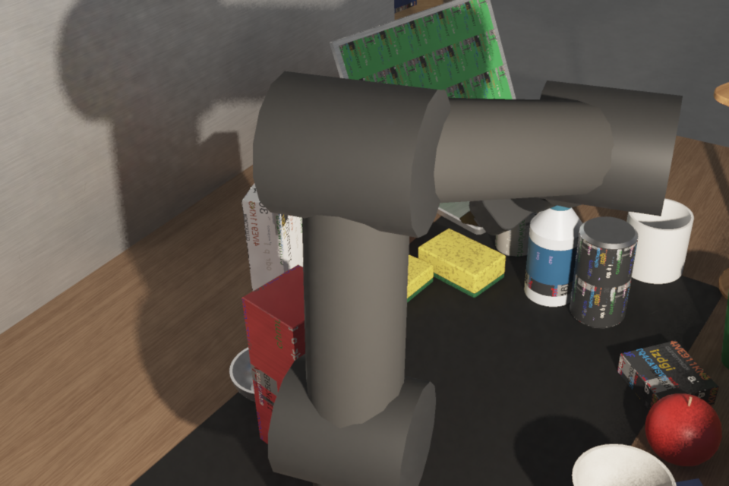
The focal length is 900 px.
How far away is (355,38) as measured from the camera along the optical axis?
135.4 cm

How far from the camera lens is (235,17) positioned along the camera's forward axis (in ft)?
4.27

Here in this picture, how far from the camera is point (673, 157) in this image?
142.0cm

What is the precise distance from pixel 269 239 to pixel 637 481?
17.80 inches

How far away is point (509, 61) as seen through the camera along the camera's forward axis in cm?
405.1

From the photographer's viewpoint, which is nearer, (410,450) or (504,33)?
(410,450)

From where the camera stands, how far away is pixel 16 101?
3.351 feet

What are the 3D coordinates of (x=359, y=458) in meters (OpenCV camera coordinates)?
(-0.004, 0.162, 0.673)

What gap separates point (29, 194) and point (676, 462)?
2.570 ft

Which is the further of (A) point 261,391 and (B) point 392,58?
(B) point 392,58

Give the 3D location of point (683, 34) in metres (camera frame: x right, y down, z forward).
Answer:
(1.517, -0.993, 4.267)

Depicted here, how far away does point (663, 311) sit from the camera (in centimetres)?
109.7

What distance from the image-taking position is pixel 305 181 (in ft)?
1.90

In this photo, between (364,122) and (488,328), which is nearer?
(364,122)

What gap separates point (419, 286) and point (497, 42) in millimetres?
578

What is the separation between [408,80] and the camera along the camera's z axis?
141.6 centimetres

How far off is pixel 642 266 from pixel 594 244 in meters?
0.16

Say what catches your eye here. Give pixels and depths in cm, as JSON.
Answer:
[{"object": "mug", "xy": [661, 244], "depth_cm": 111.2}, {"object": "can", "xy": [603, 272], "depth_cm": 102.4}]
